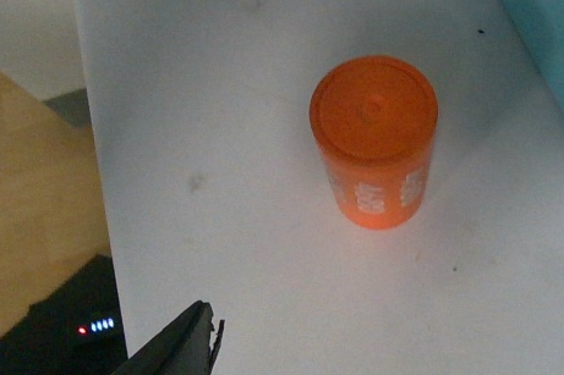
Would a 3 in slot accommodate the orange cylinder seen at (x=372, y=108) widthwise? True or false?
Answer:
true
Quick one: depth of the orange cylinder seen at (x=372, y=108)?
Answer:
174 mm
